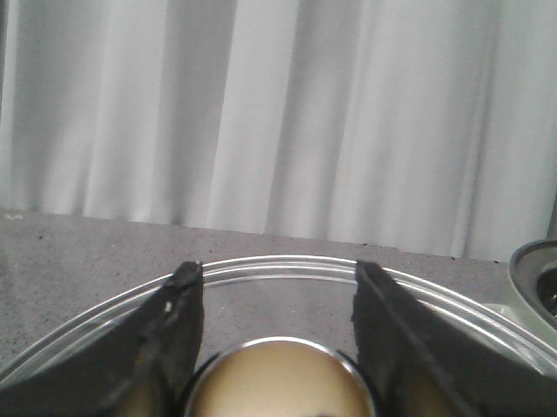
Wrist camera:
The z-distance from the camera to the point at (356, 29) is 59.4 centimetres.
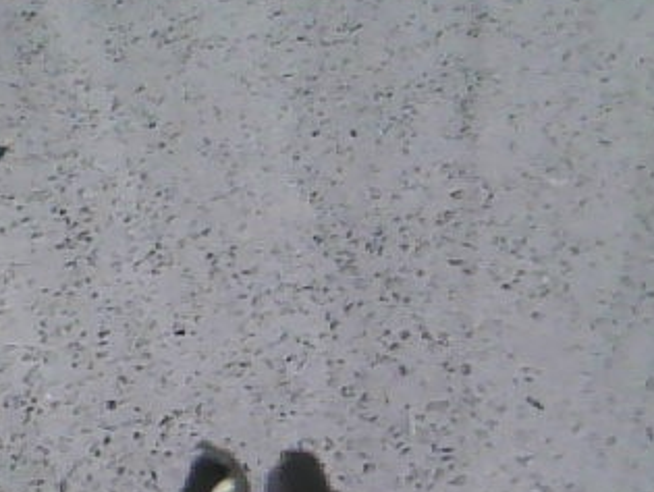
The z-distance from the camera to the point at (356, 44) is 35.2 centimetres.
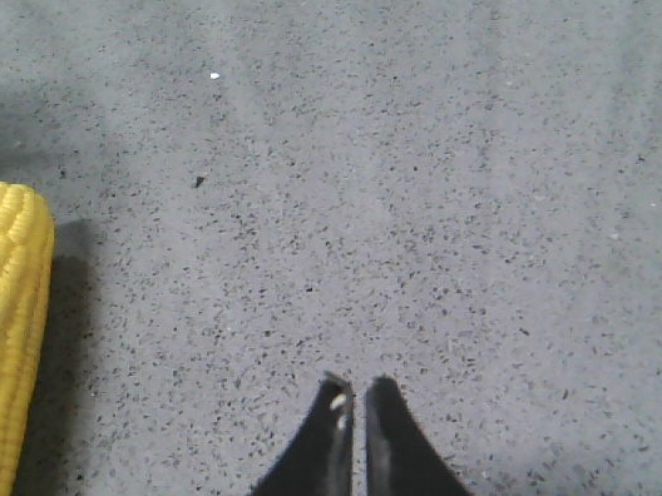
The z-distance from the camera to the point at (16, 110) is 40.7 centimetres.
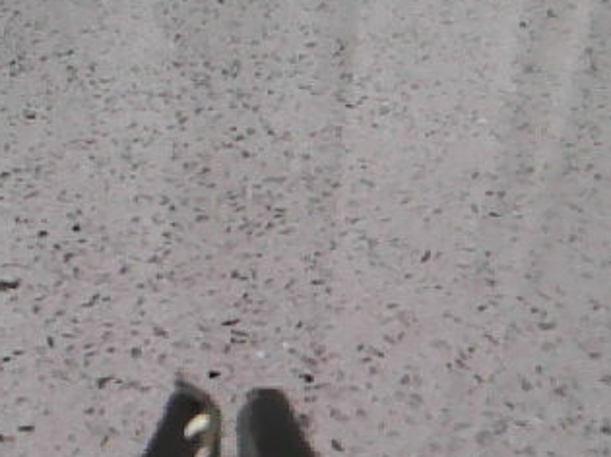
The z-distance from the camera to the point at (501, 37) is 30.4 centimetres.
